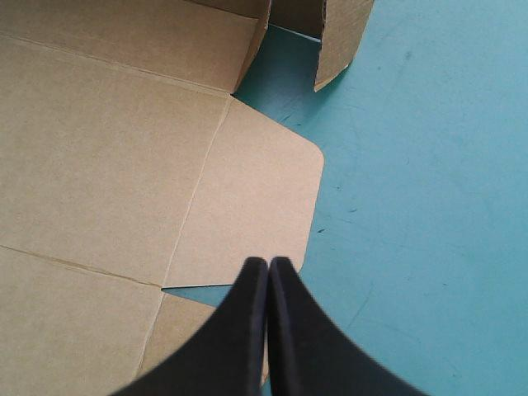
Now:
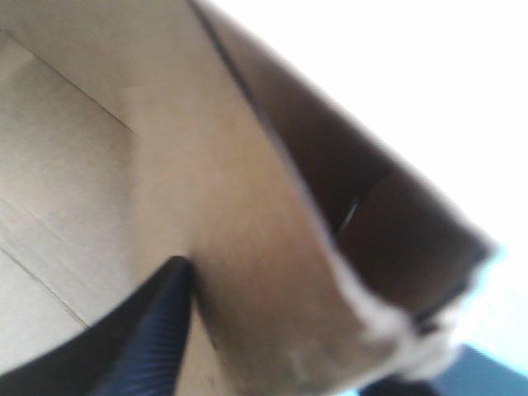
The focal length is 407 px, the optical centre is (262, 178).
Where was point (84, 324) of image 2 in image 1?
[129, 57]
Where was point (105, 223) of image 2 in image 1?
[115, 14]
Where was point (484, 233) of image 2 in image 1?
out of view
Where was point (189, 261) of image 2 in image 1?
on the gripper
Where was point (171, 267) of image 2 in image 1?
on the gripper
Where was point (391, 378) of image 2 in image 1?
on the gripper
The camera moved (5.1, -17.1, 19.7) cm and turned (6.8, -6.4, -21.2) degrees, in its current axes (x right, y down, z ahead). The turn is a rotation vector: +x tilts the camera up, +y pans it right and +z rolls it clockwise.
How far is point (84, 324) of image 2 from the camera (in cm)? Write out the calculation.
Match in image 1: (129, 57)
Lens distortion: small
Corrected for the turn = (129, 57) rotated by (-6.8, 6.4, 21.2) degrees = (221, 80)
Shift in y = 80 - 324 = -244 px
Pixels from centre = 80 - 178 = -98 px
Depth = (focal length * move down - pixels from centre * move ahead) / shift = (407 * (-17.1) - (-98) * 19.7) / (-244) = (-6959.7 - (-1930.6)) / (-244) = -5029.1 / (-244) = 20.6 cm
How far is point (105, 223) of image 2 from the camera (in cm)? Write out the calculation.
Match in image 1: (115, 14)
Lens distortion: small
Corrected for the turn = (115, 14) rotated by (-6.8, 6.4, 21.2) degrees = (224, 40)
Shift in y = 40 - 223 = -183 px
Pixels from centre = 40 - 178 = -138 px
Depth = (focal length * move down - pixels from centre * move ahead) / shift = (407 * (-17.1) - (-138) * 19.7) / (-183) = (-6959.7 - (-2718.6)) / (-183) = -4241.1 / (-183) = 23.2 cm
